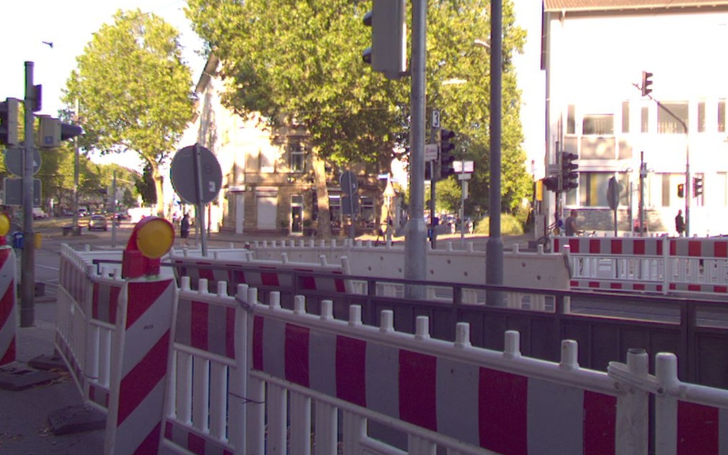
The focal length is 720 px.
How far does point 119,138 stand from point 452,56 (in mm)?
32465

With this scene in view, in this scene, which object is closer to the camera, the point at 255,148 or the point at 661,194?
the point at 661,194

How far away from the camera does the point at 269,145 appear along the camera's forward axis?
53.8 metres

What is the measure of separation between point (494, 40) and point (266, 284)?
255 cm

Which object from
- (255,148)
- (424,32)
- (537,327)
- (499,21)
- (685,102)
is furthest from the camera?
(255,148)

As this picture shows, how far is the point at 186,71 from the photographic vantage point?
61.2 m

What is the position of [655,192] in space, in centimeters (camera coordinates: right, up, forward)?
(1530, 181, 3709)

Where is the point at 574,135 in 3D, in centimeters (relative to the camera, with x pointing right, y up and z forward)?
(1285, 548, 4324)

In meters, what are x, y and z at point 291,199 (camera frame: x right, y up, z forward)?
(-5.32, 2.06, 53.87)

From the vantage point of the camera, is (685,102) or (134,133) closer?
(685,102)

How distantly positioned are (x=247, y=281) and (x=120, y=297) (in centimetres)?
133

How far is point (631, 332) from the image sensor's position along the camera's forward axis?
31.2 feet

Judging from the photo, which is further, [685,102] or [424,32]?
[685,102]

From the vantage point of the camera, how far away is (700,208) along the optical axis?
3626 centimetres

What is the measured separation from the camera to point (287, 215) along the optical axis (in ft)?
176

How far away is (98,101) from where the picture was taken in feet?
191

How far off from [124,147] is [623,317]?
58986 millimetres

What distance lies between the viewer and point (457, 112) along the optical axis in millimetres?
44778

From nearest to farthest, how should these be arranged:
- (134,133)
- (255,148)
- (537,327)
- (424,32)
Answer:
(424,32), (537,327), (255,148), (134,133)

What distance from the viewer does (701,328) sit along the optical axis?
9751mm

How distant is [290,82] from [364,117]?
6.18 meters

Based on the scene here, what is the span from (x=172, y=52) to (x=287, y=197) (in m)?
19.0

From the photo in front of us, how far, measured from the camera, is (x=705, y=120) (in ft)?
118
